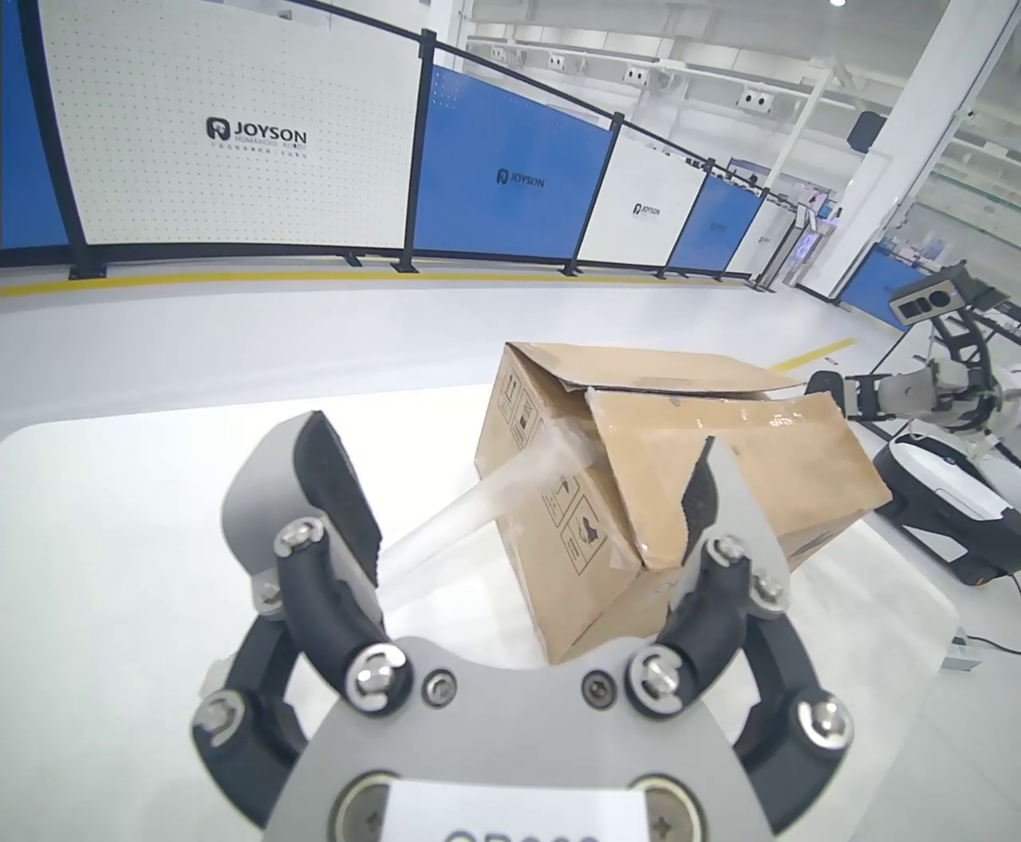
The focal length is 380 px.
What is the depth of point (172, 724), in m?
0.215
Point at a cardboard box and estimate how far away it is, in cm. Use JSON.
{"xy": [597, 548], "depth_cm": 23.7}
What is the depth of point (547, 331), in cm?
220.0
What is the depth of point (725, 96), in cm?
546.1
